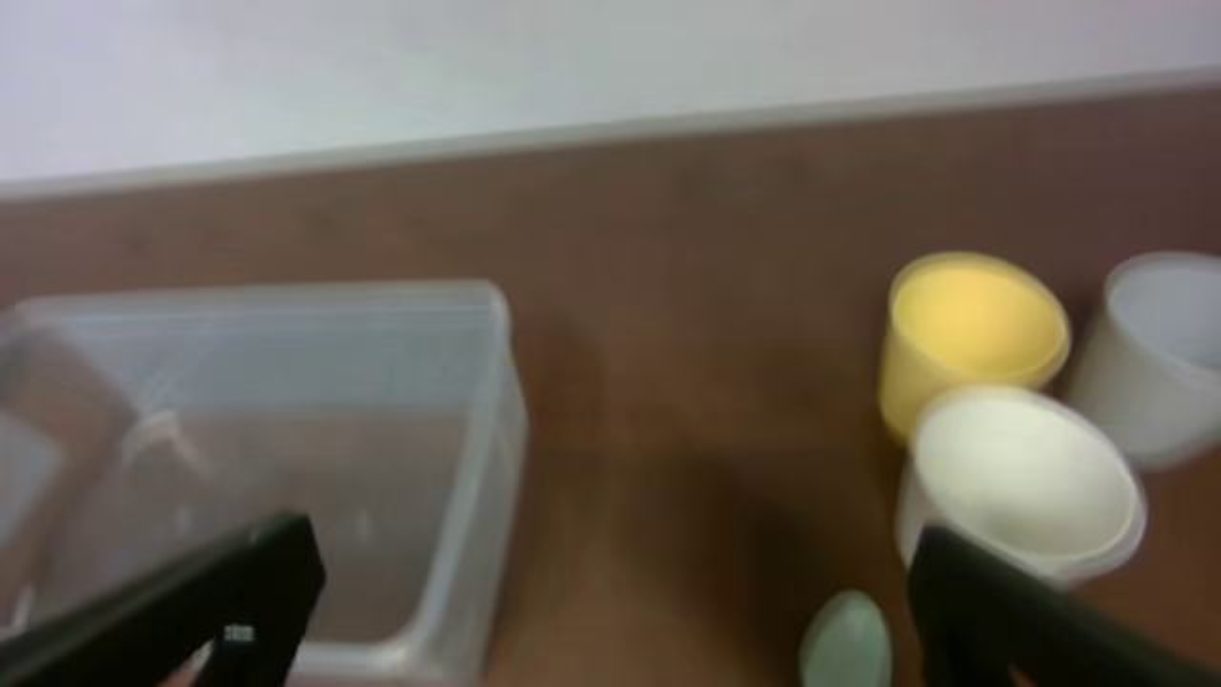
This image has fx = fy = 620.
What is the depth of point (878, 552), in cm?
30.1
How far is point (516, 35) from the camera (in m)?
0.503
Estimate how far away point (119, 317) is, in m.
0.355
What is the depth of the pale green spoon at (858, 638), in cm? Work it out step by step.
Actual span ≈ 3.7 cm
Edges: (804, 638), (889, 638)
Apparent span = 889 − 804 = 85 px
Depth = focal length × actual span ÷ apparent span = 620 × 3.7 ÷ 85 = 27.0 cm
